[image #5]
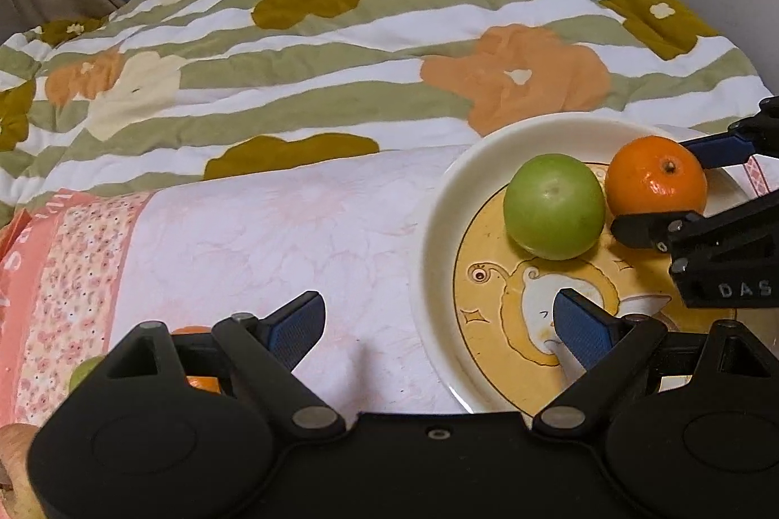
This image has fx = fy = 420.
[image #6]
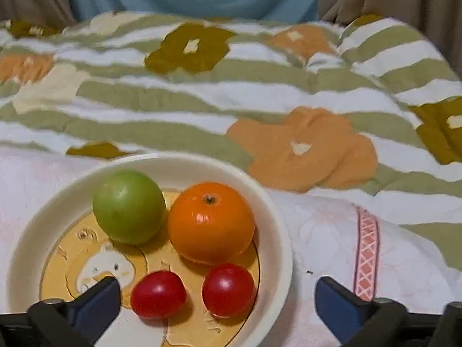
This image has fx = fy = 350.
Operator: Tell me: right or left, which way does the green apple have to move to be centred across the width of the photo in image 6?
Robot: Right
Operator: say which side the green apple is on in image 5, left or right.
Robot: Right
